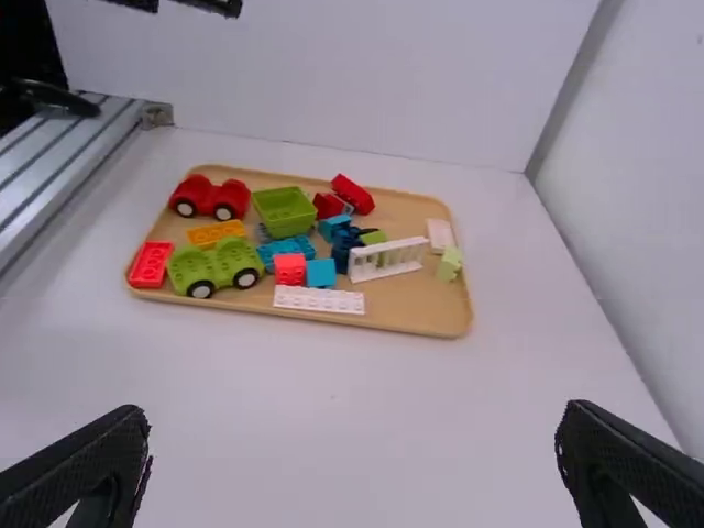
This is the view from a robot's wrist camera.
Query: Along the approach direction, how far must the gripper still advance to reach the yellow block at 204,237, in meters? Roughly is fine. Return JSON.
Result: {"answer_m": 0.39}
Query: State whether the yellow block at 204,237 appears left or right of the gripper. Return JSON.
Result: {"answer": "left"}
